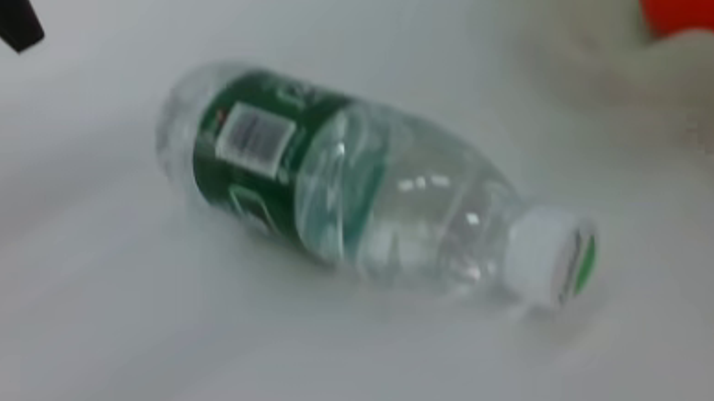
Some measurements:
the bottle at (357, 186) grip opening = 6.2 cm
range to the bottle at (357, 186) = 37.8 cm
